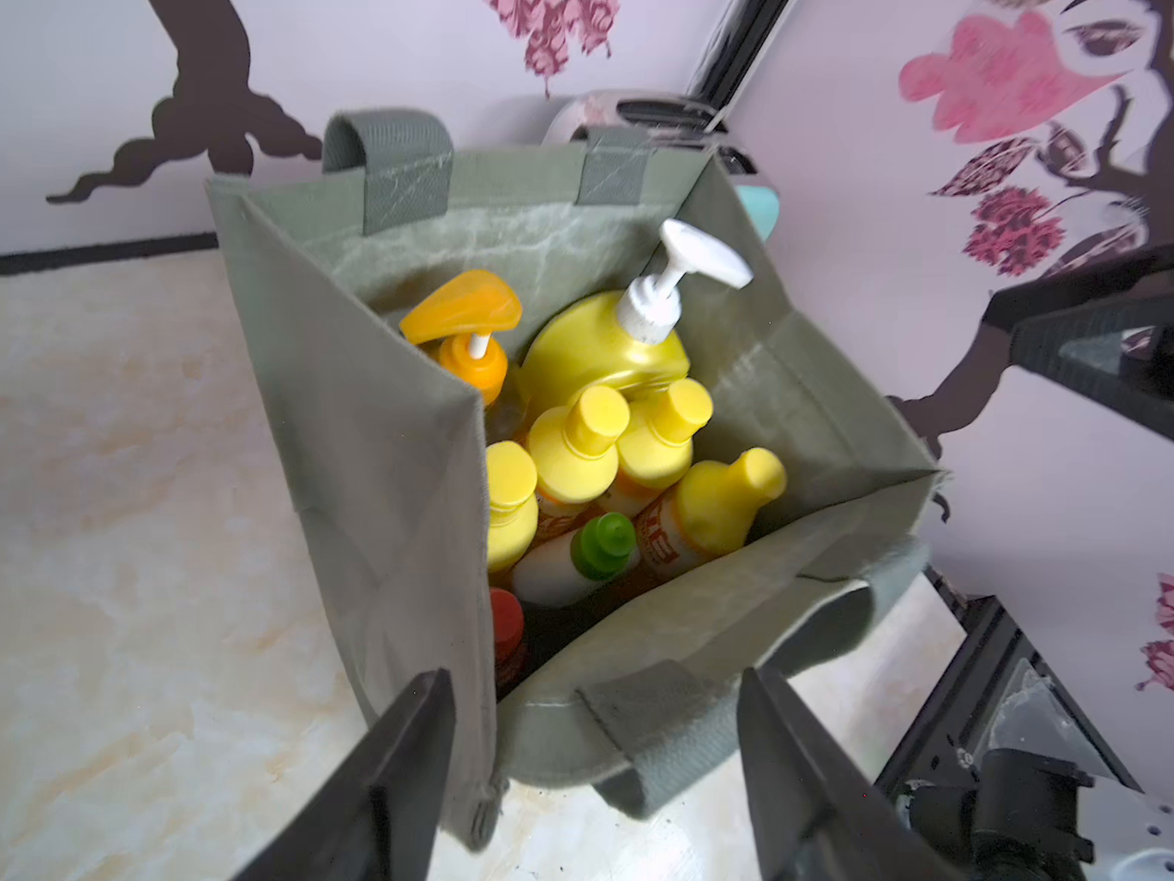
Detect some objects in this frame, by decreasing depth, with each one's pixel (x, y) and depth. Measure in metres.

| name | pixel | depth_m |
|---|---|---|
| yellow bottle | [626, 341] | 0.308 |
| yellow bottle | [655, 448] | 0.294 |
| yellow bottle | [709, 514] | 0.292 |
| yellow bottle | [572, 448] | 0.264 |
| yellow bottle | [465, 312] | 0.218 |
| yellow bottle | [511, 472] | 0.217 |

